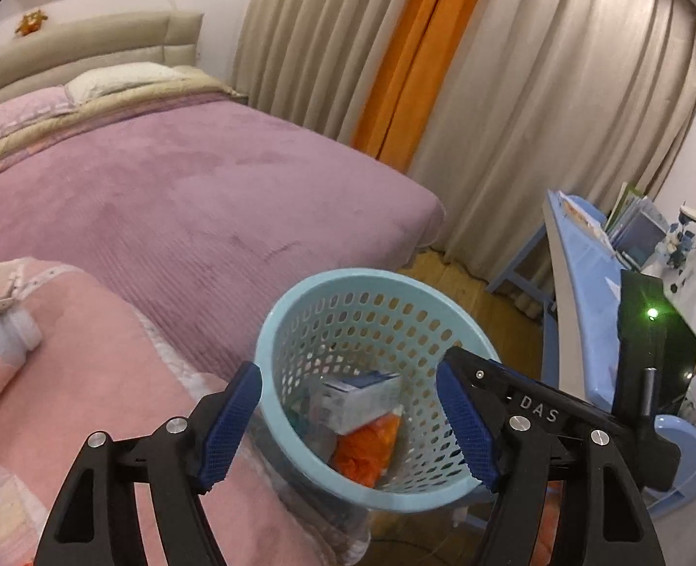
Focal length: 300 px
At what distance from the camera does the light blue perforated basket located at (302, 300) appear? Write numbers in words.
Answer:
twenty-nine centimetres
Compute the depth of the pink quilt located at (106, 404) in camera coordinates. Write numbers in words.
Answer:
fourteen centimetres
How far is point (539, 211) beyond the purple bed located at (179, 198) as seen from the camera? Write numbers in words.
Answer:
sixty-nine centimetres
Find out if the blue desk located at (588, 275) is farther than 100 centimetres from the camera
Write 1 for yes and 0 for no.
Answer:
0
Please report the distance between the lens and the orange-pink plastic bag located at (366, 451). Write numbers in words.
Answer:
thirty-four centimetres
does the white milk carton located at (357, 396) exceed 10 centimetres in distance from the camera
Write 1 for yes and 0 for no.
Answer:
1
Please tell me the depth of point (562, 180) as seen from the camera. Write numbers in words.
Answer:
one hundred seventeen centimetres
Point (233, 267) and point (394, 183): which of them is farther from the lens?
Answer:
point (394, 183)
